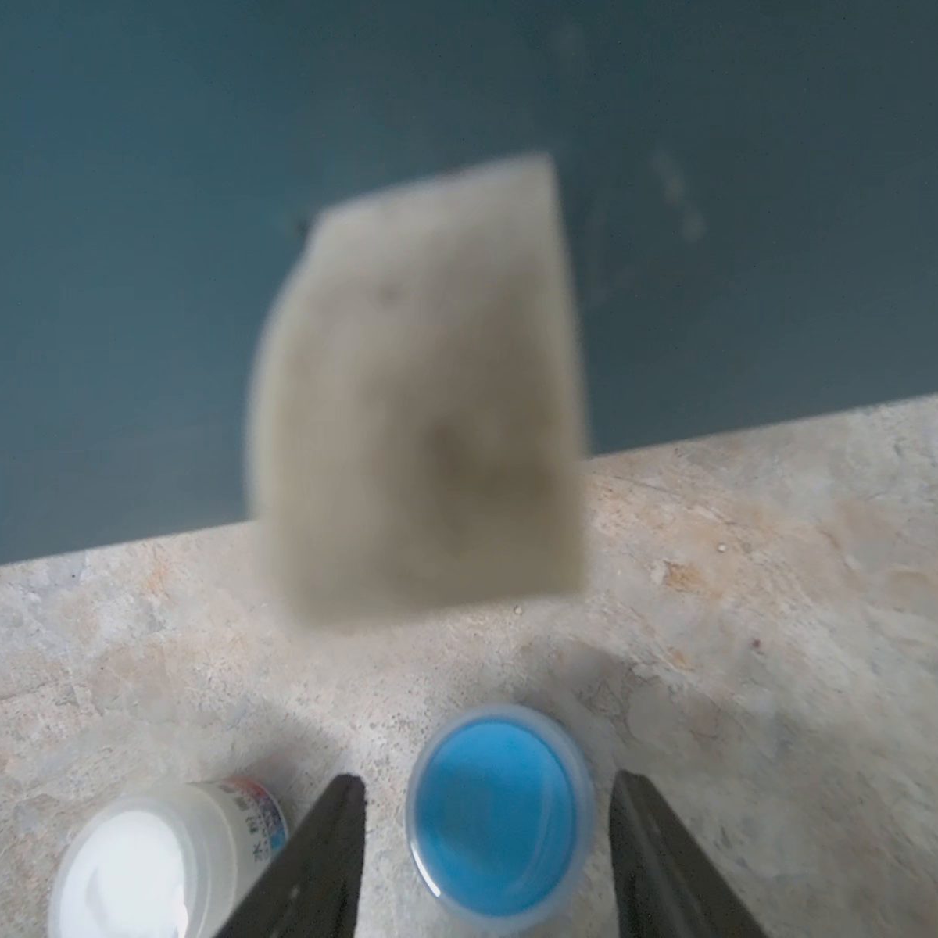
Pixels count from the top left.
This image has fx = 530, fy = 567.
Determine which is closer to the fingertips between the white can near (141, 870) and the upright blue paint can near (499, 821).
the upright blue paint can
